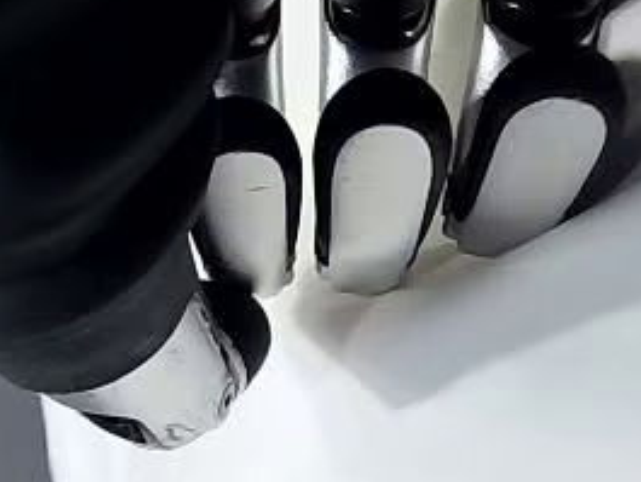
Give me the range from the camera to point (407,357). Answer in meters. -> Maybe 0.134m.
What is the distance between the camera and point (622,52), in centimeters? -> The depth is 10.7cm.
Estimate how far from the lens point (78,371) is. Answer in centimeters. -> 8.0cm, roughly.
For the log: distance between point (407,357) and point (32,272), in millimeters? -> Roughly 85mm in a straight line.
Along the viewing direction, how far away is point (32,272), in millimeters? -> 61mm.
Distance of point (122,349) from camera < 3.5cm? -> No
